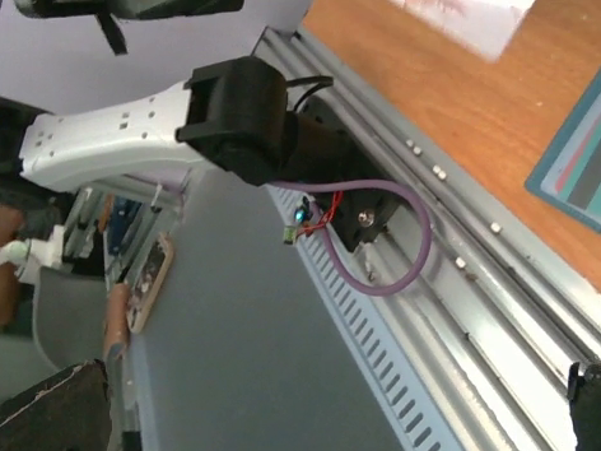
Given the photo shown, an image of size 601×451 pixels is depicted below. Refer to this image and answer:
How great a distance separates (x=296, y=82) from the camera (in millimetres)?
495

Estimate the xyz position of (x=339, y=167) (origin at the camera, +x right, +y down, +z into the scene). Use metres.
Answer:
(0.035, -0.052, 0.449)

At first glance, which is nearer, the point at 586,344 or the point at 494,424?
the point at 586,344

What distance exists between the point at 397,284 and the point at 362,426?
0.11 m

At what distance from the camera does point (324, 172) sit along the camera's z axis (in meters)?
0.44

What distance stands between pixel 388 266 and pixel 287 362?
0.15 m

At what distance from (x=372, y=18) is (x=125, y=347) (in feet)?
2.02

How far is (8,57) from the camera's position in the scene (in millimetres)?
623

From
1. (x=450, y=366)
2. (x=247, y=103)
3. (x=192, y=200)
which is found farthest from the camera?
(x=192, y=200)

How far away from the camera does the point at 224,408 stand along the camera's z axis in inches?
21.24

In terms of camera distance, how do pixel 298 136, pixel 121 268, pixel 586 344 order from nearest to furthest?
pixel 586 344 → pixel 298 136 → pixel 121 268

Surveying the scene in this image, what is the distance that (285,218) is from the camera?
53.5cm

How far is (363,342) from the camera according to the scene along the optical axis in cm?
39.6

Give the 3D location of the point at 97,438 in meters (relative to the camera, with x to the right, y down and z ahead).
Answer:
(-0.037, 0.039, 0.094)

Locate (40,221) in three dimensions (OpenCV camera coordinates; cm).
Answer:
(-74.0, -1.3, 147.1)

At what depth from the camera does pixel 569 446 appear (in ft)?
0.84

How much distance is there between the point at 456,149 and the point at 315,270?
0.17 m

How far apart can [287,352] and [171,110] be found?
0.788 ft

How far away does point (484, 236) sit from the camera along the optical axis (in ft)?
1.10

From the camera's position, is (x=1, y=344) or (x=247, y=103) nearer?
(x=247, y=103)

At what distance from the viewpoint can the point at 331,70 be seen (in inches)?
21.35

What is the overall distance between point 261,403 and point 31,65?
0.50m

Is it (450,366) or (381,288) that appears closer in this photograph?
(450,366)
